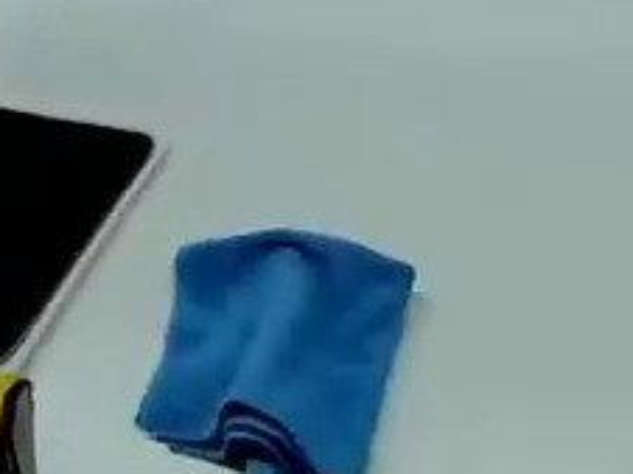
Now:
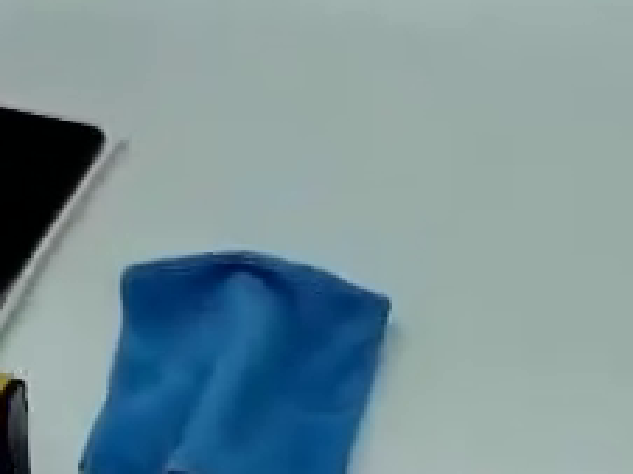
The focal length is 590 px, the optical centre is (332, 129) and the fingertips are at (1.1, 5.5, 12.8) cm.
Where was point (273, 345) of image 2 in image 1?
[311, 306]
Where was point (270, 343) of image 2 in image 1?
[309, 304]
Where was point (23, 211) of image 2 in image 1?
[78, 206]
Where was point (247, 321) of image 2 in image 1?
[289, 287]
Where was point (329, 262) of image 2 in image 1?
[359, 236]
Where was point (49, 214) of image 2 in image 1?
[102, 207]
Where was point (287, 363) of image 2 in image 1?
[323, 321]
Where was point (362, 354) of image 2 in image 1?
[390, 315]
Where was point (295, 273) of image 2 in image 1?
[330, 246]
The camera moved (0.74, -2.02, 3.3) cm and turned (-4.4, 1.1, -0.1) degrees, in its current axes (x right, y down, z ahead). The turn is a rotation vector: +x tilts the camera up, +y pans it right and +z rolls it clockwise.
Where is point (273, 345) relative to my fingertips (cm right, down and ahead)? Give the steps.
Match in image 1: (311, 306)
Lens distortion: small
With the camera's turn undone = (311, 306) rotated by (4.4, -1.1, 0.1) degrees = (300, 258)
Shift in y = 258 − 345 = -87 px
Pixels from centre = 258 − 129 = 129 px
Depth = (focal length × move down − pixels from centre × move ahead) / shift = (590 × (-2.02) − 129 × 3.3) / (-87) = (-1191.8 − 425.7) / (-87) = -1617.5 / (-87) = 18.6 cm
Right of the camera ≈ -2.0 cm
Down from the camera ≈ 7.2 cm
From the fingertips = (right, down, depth) − fingertips = (-2.0, 7.2, 18.6) − (1.1, 5.5, 12.8) = (-3.1, 1.7, 5.8) cm
Between the fingers? no
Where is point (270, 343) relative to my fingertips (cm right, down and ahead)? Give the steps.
Match in image 1: (309, 304)
Lens distortion: small
With the camera's turn undone = (309, 304) rotated by (4.4, -1.1, 0.1) degrees = (298, 256)
Shift in y = 256 − 343 = -87 px
Pixels from centre = 256 − 129 = 127 px
Depth = (focal length × move down − pixels from centre × move ahead) / shift = (590 × (-2.02) − 127 × 3.3) / (-87) = (-1191.8 − 419.1) / (-87) = -1610.9 / (-87) = 18.5 cm
Right of the camera ≈ -2.1 cm
Down from the camera ≈ 7.0 cm
From the fingertips = (right, down, depth) − fingertips = (-2.1, 7.0, 18.5) − (1.1, 5.5, 12.8) = (-3.2, 1.5, 5.7) cm
Between the fingers? no
